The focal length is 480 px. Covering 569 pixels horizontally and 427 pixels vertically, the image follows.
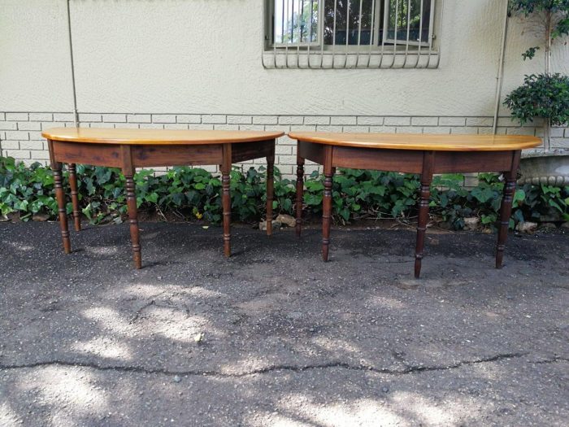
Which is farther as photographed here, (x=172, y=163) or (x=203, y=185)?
(x=203, y=185)

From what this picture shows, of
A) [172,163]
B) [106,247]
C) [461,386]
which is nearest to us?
[461,386]

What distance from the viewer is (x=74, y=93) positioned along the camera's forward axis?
4.71 m

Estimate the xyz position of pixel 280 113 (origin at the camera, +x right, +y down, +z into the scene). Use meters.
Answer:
(-0.03, -0.95, 4.52)

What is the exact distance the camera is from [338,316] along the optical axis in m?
2.44

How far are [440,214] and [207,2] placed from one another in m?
2.88

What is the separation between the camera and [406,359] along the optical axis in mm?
2055

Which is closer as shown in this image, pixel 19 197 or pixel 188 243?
pixel 188 243

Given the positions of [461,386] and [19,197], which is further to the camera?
[19,197]

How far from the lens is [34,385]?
6.06 ft

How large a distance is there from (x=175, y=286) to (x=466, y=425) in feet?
5.77

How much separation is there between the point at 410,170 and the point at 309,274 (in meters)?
0.90

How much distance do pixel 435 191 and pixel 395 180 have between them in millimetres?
387

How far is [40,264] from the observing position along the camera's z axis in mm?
3178

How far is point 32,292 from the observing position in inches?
107

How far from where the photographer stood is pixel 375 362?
79.8 inches

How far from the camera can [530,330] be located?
91.7 inches

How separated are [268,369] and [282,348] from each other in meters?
0.18

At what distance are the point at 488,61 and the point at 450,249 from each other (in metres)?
1.85

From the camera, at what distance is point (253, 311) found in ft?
8.16

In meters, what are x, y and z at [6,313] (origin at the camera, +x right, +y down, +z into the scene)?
(-1.42, 0.51, 2.45)

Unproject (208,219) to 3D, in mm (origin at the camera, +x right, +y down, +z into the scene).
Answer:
(-674, 50, 4238)

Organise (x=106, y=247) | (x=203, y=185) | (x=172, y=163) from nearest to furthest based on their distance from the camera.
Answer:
(x=172, y=163) < (x=106, y=247) < (x=203, y=185)
